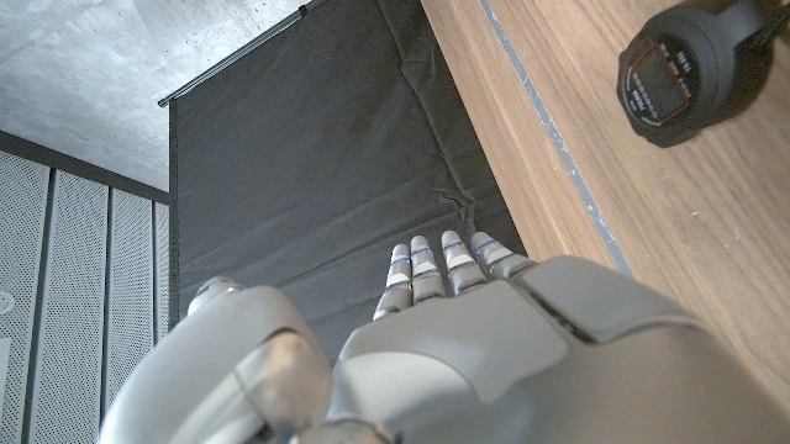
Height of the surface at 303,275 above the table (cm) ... 46.1
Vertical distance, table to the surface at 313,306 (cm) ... 45.0
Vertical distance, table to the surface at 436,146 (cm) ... 8.7
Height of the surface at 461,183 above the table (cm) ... 6.6
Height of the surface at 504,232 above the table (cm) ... 2.5
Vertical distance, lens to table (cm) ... 15.6
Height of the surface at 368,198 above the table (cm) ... 26.9
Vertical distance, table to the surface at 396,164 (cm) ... 18.5
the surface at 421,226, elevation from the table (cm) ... 17.3
